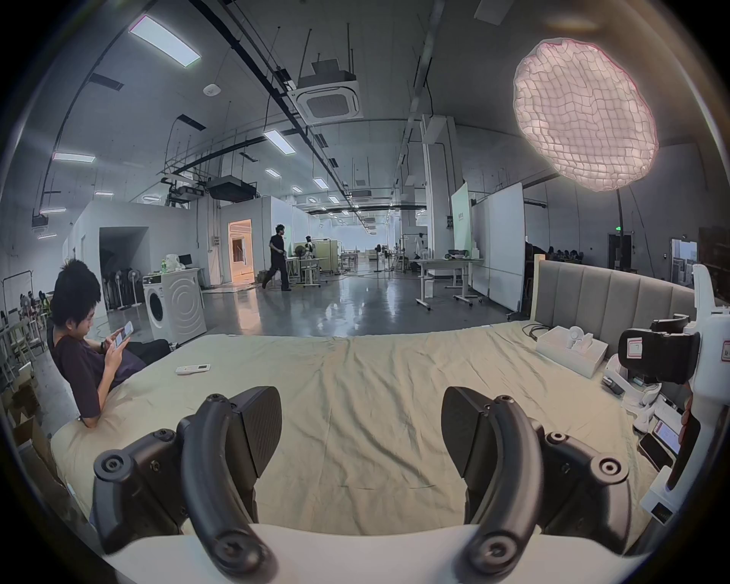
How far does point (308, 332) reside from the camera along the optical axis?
100.54 inches

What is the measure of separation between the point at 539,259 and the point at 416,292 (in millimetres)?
3467

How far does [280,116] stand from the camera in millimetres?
3411

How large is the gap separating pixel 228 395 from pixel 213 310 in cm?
411.7

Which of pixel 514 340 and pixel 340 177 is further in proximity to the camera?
pixel 340 177

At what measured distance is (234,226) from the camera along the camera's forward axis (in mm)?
6556

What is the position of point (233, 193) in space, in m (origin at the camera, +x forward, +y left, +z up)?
(5.730, 4.309, 3.245)

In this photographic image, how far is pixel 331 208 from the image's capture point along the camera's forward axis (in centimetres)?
712.9

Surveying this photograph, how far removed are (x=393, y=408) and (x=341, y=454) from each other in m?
0.195

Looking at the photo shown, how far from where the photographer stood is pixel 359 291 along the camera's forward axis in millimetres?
4794

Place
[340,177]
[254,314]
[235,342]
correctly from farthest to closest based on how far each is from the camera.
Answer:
[340,177] > [254,314] > [235,342]

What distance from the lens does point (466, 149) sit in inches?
212.93

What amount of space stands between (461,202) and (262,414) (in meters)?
4.598

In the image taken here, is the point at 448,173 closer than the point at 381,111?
No

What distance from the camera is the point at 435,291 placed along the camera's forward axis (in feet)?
14.844

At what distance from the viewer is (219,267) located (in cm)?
646.0

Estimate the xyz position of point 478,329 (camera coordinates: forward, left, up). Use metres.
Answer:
(1.012, -0.584, -0.187)
